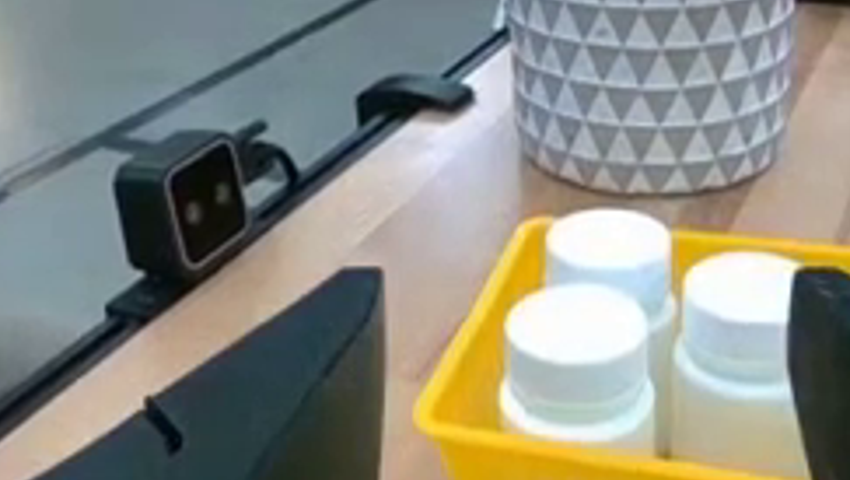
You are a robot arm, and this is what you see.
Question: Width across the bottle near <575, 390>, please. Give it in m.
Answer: 0.034 metres

